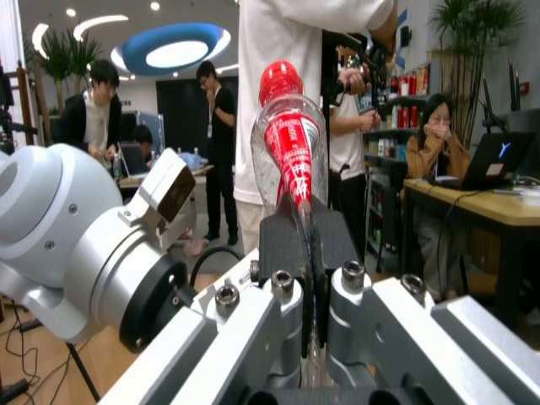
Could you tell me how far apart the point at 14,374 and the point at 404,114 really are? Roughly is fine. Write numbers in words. eleven feet
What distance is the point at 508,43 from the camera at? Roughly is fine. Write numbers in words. nine feet
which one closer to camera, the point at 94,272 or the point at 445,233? the point at 94,272
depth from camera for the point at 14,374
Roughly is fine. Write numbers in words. five feet
